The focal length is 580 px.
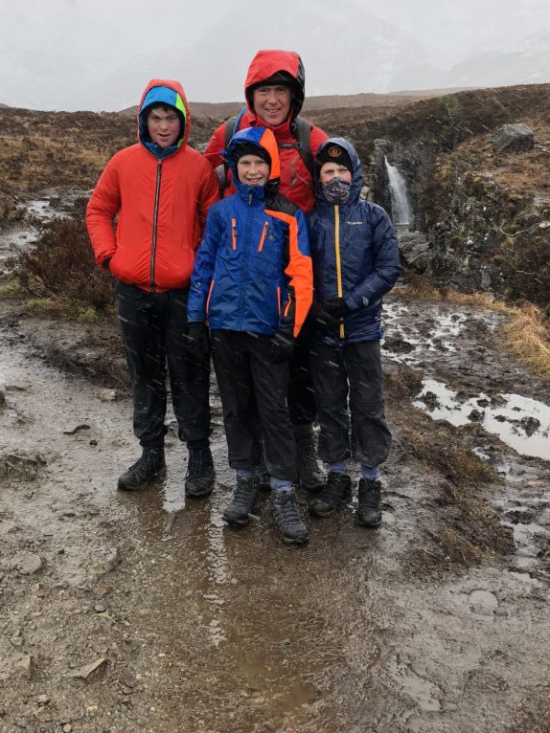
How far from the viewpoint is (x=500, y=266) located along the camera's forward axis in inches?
645

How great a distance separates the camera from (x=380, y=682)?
3.24 metres

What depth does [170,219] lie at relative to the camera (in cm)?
423

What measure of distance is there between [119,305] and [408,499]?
300 cm

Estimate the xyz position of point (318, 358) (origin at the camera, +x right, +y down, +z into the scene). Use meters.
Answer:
(0.34, -0.07, 4.53)

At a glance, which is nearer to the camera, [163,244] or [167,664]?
[167,664]

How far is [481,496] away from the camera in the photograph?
5669mm

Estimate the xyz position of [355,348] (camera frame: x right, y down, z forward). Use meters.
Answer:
(0.62, -0.14, 4.44)

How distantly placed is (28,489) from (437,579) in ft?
10.7

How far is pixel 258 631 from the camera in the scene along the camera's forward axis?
357cm

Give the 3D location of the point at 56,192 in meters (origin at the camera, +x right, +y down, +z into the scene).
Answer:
(-7.90, -6.30, 20.65)

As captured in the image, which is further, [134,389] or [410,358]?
[410,358]

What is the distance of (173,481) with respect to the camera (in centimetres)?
516

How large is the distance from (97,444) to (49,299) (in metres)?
4.69

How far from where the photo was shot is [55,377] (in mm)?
7159

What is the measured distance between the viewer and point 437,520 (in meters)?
4.90

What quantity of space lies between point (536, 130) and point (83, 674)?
92.4ft

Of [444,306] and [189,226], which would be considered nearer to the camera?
[189,226]

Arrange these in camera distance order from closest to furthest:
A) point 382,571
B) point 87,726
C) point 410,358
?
1. point 87,726
2. point 382,571
3. point 410,358

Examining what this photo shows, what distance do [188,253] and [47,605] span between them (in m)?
2.49

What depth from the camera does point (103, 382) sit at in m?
7.14

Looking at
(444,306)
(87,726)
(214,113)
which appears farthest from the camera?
(214,113)

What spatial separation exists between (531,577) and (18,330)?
7.41m
